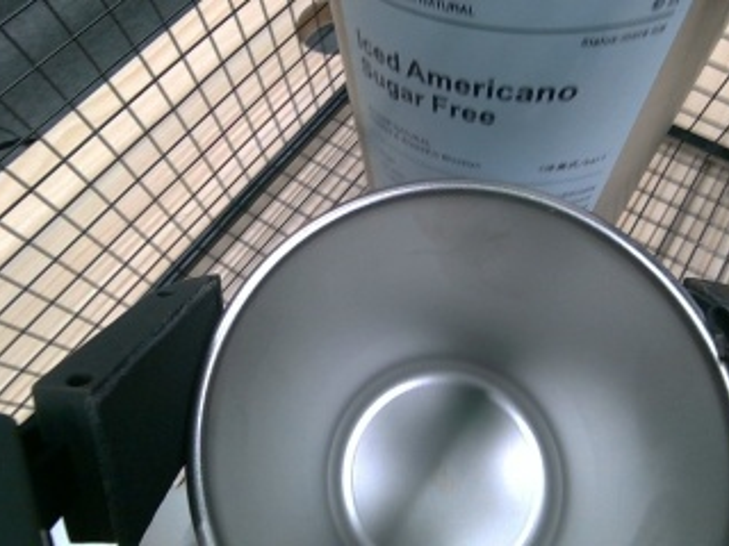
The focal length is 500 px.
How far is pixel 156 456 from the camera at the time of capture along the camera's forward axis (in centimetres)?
7.2

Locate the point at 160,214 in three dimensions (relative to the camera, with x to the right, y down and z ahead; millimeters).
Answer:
(-94, -27, 238)

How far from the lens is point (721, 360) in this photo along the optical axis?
74 millimetres

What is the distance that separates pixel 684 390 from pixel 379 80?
0.264 feet

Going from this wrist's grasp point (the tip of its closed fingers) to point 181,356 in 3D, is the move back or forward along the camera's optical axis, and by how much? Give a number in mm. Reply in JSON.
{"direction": "back", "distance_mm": 34}

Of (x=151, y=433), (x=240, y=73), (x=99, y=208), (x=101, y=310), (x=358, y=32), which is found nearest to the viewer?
(x=151, y=433)

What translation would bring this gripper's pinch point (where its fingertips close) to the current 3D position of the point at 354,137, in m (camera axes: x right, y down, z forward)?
(-0.023, -0.074, 0.131)

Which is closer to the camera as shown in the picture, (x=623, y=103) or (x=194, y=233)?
(x=623, y=103)

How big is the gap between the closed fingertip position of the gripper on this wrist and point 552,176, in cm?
3.7

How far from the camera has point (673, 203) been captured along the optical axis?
210mm

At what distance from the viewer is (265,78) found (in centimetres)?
26.7

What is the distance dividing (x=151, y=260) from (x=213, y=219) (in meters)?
0.033

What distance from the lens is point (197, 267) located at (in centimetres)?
22.2

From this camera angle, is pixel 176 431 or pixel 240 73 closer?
pixel 176 431

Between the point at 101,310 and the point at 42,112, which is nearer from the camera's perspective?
the point at 101,310

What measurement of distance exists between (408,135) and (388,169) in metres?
0.019

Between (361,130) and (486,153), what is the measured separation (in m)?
0.047

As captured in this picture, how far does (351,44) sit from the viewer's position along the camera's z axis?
0.102 m

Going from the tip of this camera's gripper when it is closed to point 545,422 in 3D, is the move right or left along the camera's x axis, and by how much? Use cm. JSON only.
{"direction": "right", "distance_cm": 2.0}

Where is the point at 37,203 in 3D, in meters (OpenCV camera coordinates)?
(-0.157, -0.034, 0.251)

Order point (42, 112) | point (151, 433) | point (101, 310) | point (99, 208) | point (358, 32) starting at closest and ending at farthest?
point (151, 433) → point (358, 32) → point (101, 310) → point (99, 208) → point (42, 112)

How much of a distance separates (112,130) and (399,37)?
0.743 ft

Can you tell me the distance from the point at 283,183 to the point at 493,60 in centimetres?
16.6

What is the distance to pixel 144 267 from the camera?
227 millimetres

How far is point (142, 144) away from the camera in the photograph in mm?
258

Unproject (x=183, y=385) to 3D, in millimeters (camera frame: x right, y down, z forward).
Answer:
(-28, 18, 79)

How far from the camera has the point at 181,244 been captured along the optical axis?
230 millimetres
